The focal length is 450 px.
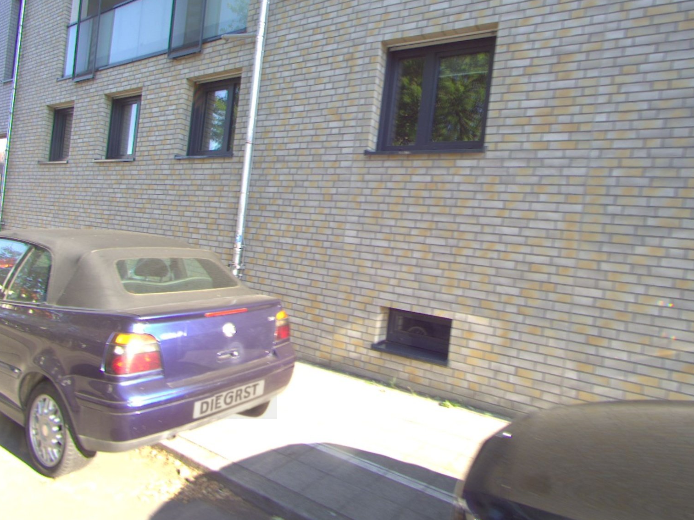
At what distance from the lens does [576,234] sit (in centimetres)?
398

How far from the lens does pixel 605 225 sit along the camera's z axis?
12.7 ft

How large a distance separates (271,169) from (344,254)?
5.51 ft

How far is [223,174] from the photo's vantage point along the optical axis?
6.84 metres

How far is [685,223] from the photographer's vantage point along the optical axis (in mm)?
3512

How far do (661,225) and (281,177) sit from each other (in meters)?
4.35

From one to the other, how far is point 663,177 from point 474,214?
1642 mm

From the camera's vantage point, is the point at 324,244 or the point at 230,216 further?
the point at 230,216

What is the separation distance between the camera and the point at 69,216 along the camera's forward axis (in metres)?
9.78

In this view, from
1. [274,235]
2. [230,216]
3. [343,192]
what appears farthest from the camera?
[230,216]

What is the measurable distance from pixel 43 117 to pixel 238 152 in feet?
22.7

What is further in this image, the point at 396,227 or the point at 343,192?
the point at 343,192

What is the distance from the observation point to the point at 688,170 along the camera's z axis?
3.51 meters

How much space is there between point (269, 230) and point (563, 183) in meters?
3.71

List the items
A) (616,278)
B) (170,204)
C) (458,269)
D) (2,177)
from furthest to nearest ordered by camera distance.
1. (2,177)
2. (170,204)
3. (458,269)
4. (616,278)

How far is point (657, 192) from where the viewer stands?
365cm

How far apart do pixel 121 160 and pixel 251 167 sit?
405 cm

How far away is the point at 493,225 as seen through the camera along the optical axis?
4.43 m

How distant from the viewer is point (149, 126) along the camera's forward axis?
814 cm

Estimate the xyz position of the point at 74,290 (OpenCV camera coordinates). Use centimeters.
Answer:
(-168, 18, 292)

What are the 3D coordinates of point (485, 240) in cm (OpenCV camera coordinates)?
(139, -19, 445)

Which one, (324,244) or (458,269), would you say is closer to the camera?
(458,269)

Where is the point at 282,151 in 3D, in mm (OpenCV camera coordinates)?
(-845, -1386, 6109)
